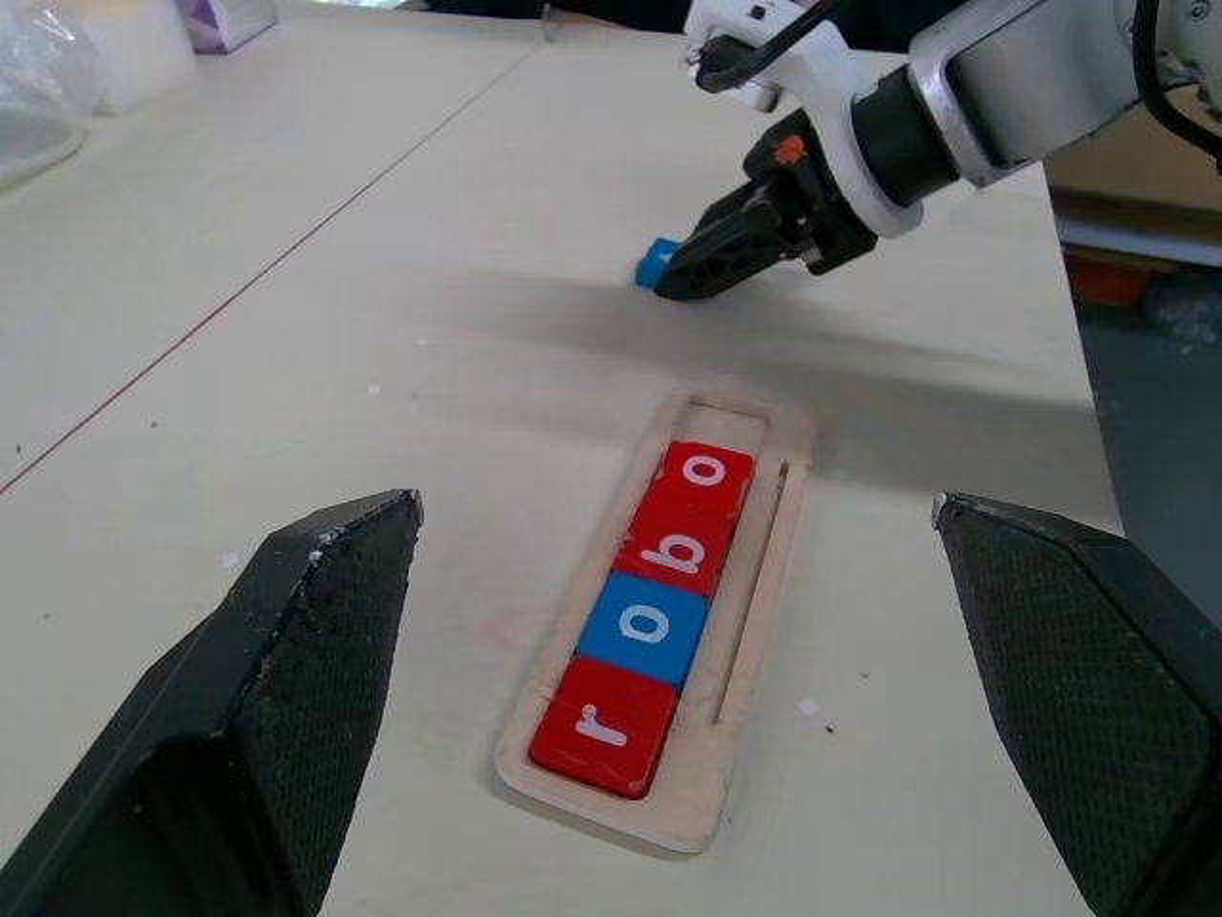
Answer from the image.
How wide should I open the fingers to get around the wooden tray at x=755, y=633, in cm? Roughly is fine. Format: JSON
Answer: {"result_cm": 6}
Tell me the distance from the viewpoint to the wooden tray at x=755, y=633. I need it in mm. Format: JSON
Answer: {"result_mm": 219}
